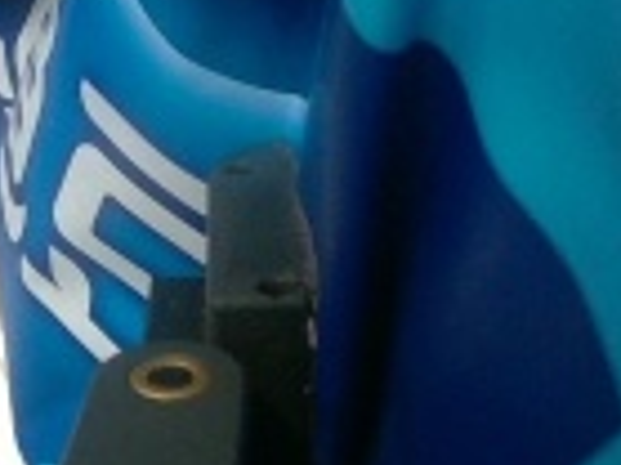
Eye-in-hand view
Measured from the camera, the closer of the surface at 471,458 and the surface at 104,274 is the surface at 471,458.
From the surface at 127,225 to the surface at 212,386 it is 7.2 cm.
The depth of the surface at 533,422 is 5.8 cm.
